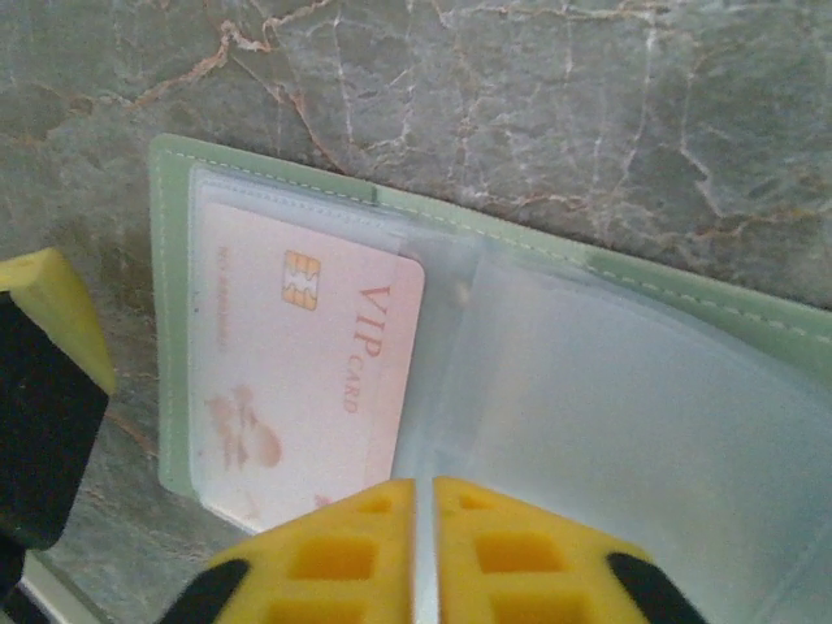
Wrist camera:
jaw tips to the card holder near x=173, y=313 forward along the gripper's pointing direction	2.3 inches
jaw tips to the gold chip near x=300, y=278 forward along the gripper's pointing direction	1.6 inches
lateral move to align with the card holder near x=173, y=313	left 2.8 inches
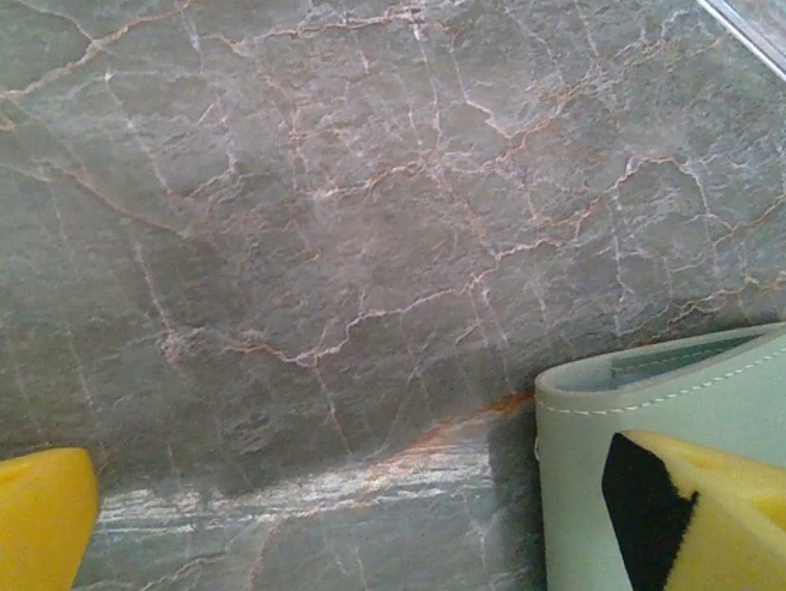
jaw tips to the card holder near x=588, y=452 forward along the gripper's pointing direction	0.4 inches
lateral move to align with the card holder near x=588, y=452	right 1.8 inches
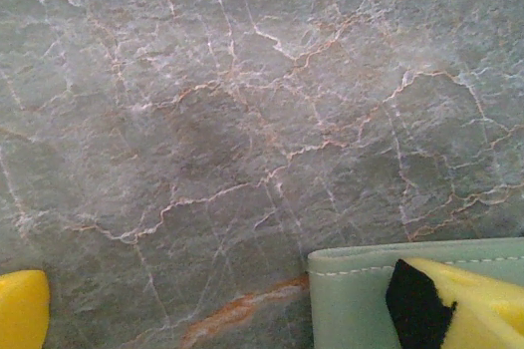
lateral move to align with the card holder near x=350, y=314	right 1.2 inches
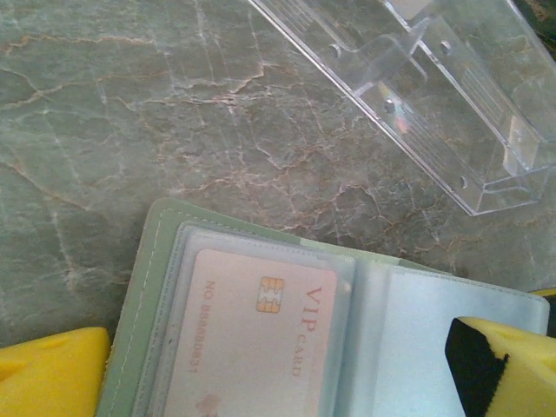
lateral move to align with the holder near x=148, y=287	left 1.5 inches
